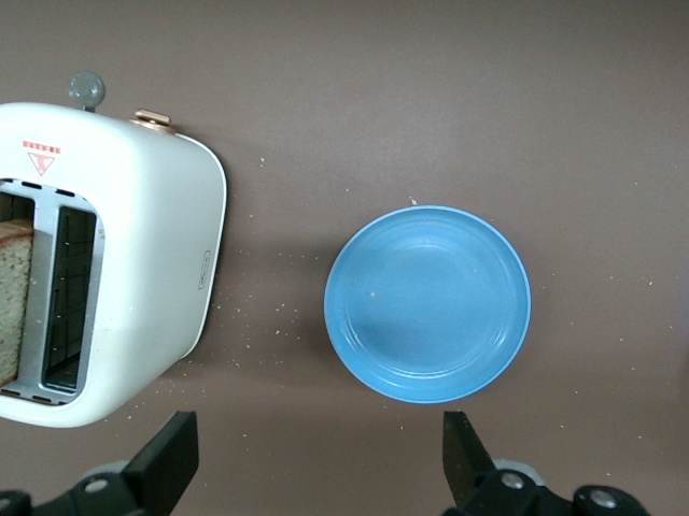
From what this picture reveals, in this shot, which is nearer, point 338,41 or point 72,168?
point 72,168

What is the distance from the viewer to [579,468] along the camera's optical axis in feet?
1.483

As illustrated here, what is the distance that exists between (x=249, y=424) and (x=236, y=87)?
35.4 cm

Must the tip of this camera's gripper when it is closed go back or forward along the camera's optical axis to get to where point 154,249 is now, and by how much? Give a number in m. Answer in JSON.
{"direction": "forward", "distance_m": 0.126}

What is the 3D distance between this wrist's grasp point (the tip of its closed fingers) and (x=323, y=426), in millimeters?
316

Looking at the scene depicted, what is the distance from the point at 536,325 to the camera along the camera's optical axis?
1.406ft

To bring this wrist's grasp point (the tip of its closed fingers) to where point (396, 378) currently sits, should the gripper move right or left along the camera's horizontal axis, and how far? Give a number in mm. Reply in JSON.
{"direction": "right", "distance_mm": 60}

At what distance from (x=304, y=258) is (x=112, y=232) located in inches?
7.62

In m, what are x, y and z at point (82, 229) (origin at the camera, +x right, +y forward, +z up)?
(-0.188, 0.292, 0.024)

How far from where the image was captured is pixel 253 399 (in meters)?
0.456

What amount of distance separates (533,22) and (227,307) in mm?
407

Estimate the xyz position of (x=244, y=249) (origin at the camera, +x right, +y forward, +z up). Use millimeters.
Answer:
(-106, 429, 14)

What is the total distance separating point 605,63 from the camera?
15.15 inches

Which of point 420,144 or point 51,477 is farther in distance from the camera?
point 51,477

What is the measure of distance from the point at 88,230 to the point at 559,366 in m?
0.450

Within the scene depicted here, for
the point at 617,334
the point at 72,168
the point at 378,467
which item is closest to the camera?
the point at 72,168

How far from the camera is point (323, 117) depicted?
0.404 metres

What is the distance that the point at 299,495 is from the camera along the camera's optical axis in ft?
1.549

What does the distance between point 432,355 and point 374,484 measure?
0.551 ft

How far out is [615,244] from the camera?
0.412 m

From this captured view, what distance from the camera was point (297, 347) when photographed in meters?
0.444

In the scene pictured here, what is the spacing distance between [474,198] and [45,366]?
0.383 meters

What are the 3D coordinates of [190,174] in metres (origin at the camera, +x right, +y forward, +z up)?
(-0.129, 0.338, 0.072)

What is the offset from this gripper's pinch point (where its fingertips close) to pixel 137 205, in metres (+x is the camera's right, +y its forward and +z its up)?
(-0.127, 0.106, 0.100)

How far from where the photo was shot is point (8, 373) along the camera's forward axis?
281 millimetres

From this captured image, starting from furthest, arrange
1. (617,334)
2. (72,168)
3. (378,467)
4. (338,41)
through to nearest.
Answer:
(378,467) → (617,334) → (338,41) → (72,168)
